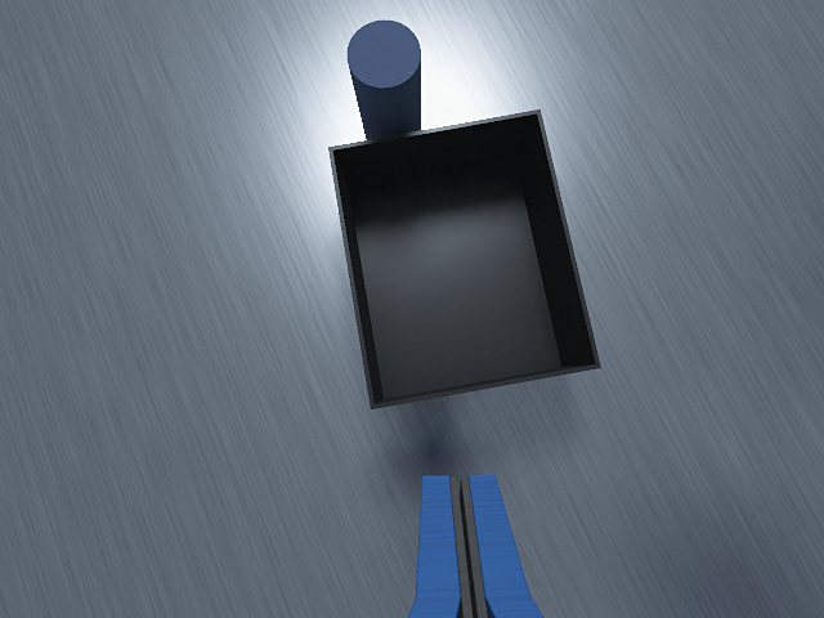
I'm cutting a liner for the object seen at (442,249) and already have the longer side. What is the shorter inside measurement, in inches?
3.5in.
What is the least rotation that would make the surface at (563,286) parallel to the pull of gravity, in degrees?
0°.
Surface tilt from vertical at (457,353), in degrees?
90°.
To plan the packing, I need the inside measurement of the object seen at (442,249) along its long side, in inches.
4.3in.
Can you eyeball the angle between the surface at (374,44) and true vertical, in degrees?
90°.
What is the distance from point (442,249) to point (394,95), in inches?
3.3in.
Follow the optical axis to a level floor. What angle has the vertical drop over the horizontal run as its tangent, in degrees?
82°.
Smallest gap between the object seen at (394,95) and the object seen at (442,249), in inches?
0.2in.
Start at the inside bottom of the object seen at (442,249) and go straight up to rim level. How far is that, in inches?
1.9in.
